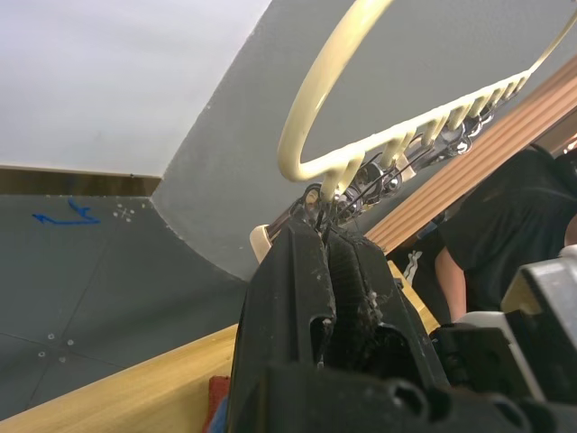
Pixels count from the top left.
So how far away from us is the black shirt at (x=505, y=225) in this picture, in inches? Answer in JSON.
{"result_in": 35.3}

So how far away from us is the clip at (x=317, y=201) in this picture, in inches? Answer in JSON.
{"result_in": 4.0}

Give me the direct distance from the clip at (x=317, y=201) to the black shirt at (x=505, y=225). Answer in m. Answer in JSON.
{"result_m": 0.963}

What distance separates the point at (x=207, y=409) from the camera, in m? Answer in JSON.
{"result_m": 0.307}

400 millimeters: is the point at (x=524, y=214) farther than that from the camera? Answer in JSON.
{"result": true}

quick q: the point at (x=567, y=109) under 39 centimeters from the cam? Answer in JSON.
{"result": false}

